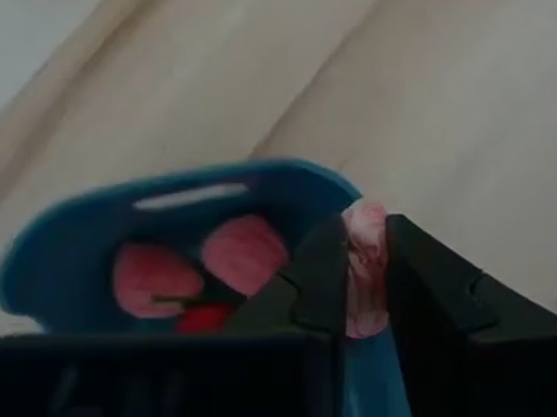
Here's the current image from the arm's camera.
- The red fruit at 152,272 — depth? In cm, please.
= 15.9
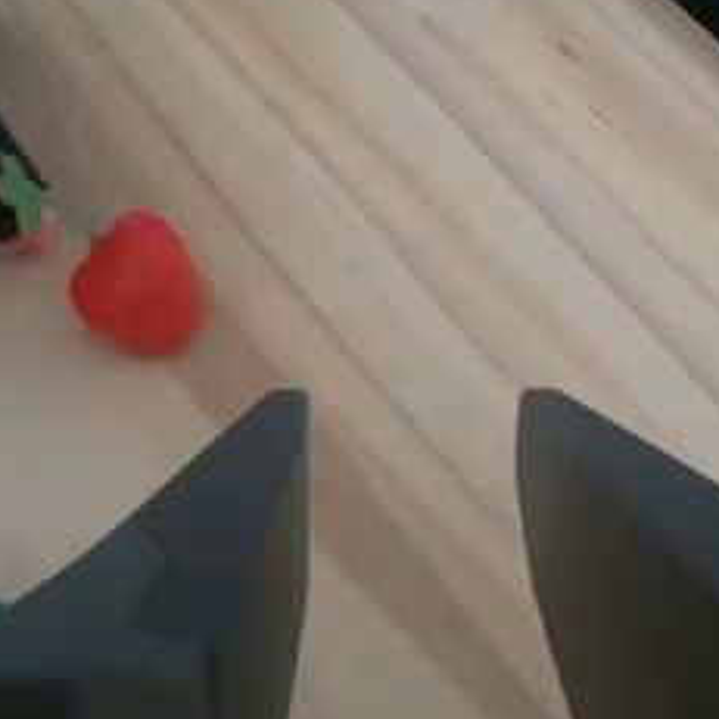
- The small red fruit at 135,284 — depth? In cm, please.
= 30.0
